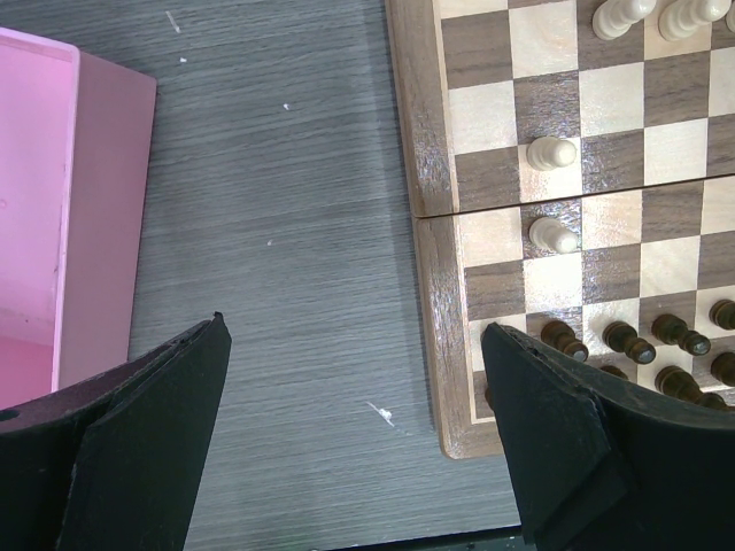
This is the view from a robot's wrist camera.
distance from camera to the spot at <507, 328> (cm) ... 13.2
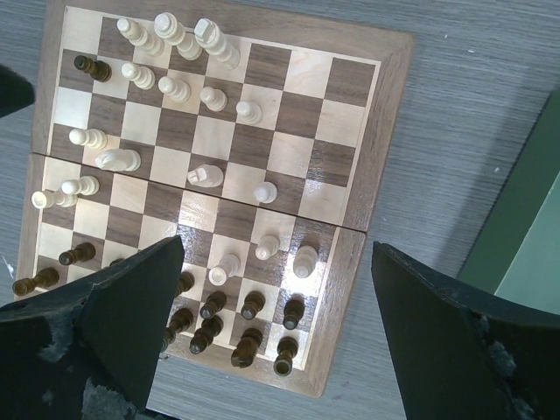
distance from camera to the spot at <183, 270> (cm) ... 27.9
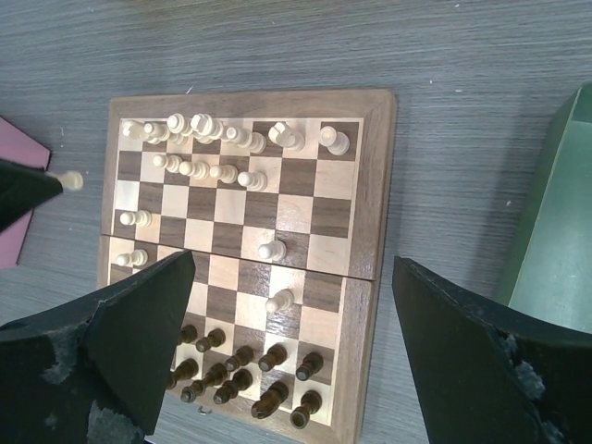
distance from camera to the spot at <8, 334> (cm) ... 6.5
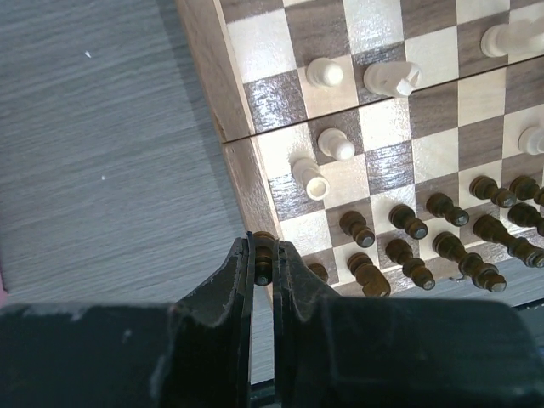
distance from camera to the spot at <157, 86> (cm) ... 19.7
